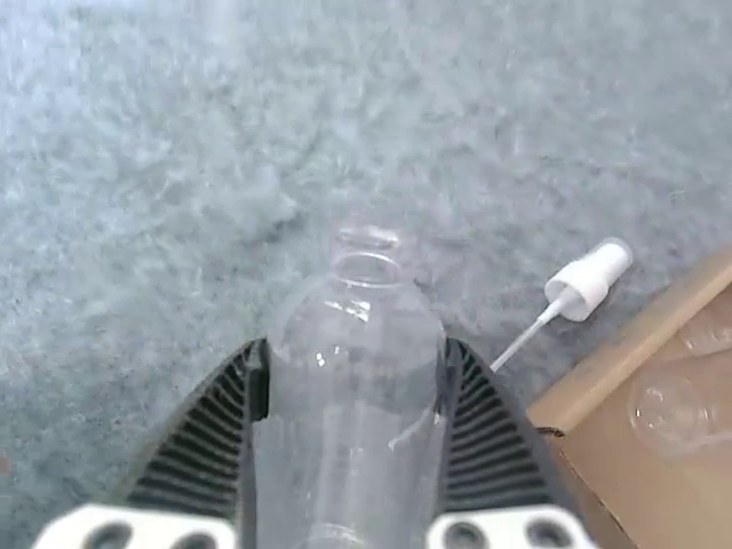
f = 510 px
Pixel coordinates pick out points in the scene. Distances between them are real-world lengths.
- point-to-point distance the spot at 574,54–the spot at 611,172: 78 millimeters.
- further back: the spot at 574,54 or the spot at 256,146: The spot at 574,54.
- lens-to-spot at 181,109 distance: 257 millimeters.
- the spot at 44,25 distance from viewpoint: 260 millimeters.
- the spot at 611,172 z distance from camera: 282 millimeters.
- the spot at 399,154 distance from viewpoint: 267 millimeters.
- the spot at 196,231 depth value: 239 millimeters.
